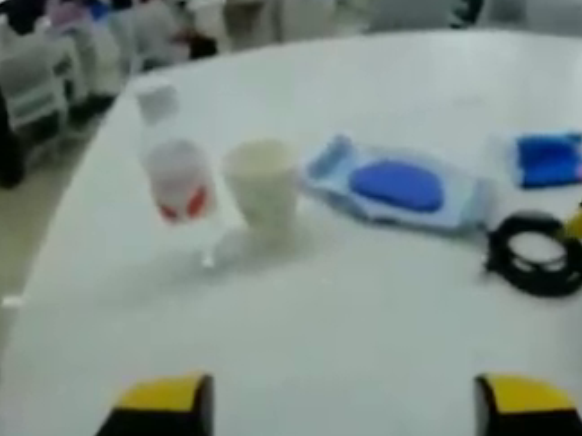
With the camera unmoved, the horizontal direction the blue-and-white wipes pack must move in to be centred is left.
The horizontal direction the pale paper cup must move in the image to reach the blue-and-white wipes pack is right.
